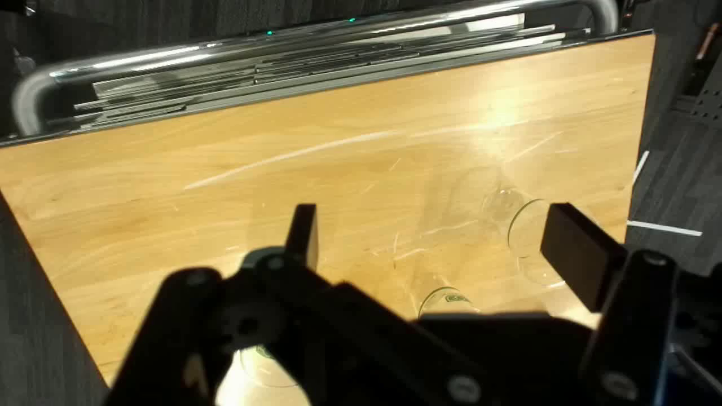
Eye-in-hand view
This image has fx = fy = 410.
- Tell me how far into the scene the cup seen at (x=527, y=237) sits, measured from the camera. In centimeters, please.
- 52cm.
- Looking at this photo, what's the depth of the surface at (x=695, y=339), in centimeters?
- 12cm.
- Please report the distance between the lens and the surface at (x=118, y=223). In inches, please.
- 17in.
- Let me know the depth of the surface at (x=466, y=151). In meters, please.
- 0.48m.
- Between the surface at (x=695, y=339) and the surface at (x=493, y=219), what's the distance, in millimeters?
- 401mm.
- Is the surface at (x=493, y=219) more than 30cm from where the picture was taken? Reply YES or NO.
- YES.
